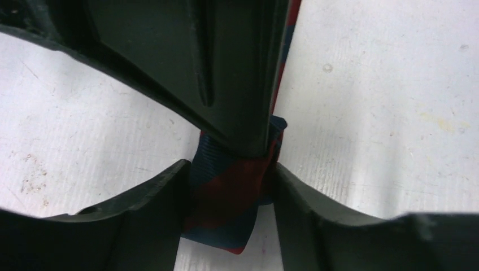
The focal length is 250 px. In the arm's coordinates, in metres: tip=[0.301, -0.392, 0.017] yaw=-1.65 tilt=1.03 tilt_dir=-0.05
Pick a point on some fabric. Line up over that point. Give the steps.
Fabric: at (230, 179)
Spot straight below the gripper: (229, 166)
Offset right in the picture ≈ 0.004 m
Offset up in the picture ≈ -0.007 m
Picture right, in the arm's axes = (cos(yaw), sin(yaw)) = (cos(-1.65), sin(-1.65)) = (-0.079, -0.997)
Picture up, in the arm's axes = (-sin(yaw), cos(yaw)) = (0.997, -0.079)
Move = offset right * picture right + offset up * picture up = 0.004 * (-0.079, -0.997) + (-0.007) * (0.997, -0.079) = (-0.007, -0.003) m
Goal = tip + move = (0.301, -0.392) + (-0.007, -0.003) = (0.294, -0.395) m
Length of the move = sqrt((-0.007)^2 + (-0.003)^2) = 0.008 m
Lined up to begin with (within 0.02 m)? 0.008 < 0.02, so yes
